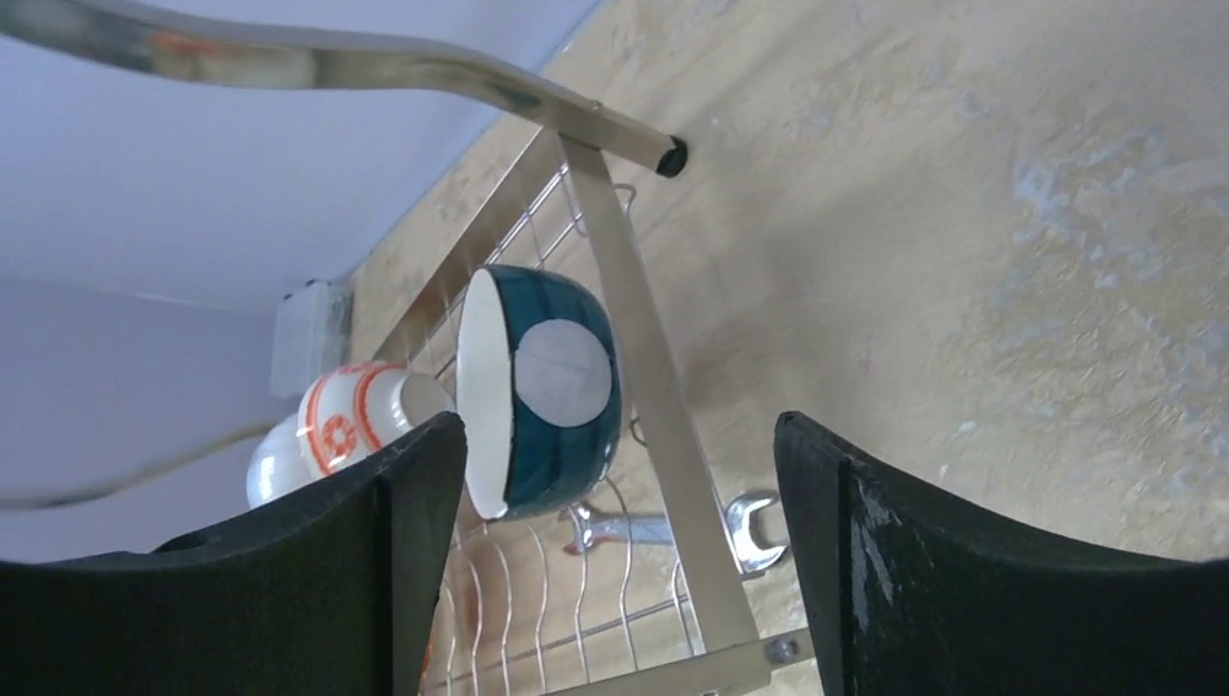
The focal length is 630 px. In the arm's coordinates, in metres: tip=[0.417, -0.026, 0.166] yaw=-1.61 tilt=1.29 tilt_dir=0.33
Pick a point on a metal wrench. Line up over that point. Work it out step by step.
Metal wrench: at (599, 525)
Spot straight below the gripper: (927, 450)
Gap right in the picture ≈ -0.203 m
Gap up in the picture ≈ -0.036 m
Picture right, in the arm's axes = (cos(yaw), sin(yaw)) = (cos(-1.61), sin(-1.61)) = (-0.039, -0.999)
Picture up, in the arm's axes = (-sin(yaw), cos(yaw)) = (0.999, -0.039)
Move = gap right * picture right + gap up * picture up = -0.203 * (-0.039, -0.999) + (-0.036) * (0.999, -0.039) = (-0.028, 0.204) m
Goal = tip + move = (0.417, -0.026) + (-0.028, 0.204) = (0.389, 0.178) m
Distance to move = sqrt((-0.028)^2 + 0.204^2) = 0.206 m
Lined up to begin with (within 0.02 m)? 0.206 >= 0.02, so no
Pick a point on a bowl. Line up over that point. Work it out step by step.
Bowl: at (539, 392)
Spot straight below the gripper: (927, 450)
Gap right in the picture ≈ -0.080 m
Gap up in the picture ≈ 0.020 m
Picture right, in the arm's axes = (cos(yaw), sin(yaw)) = (cos(-1.61), sin(-1.61)) = (-0.039, -0.999)
Picture up, in the arm's axes = (-sin(yaw), cos(yaw)) = (0.999, -0.039)
Move = gap right * picture right + gap up * picture up = -0.080 * (-0.039, -0.999) + 0.020 * (0.999, -0.039) = (0.023, 0.079) m
Goal = tip + move = (0.417, -0.026) + (0.023, 0.079) = (0.440, 0.053) m
Distance to move = sqrt(0.023^2 + 0.079^2) = 0.082 m
Lined up to begin with (within 0.02 m)? 0.082 >= 0.02, so no
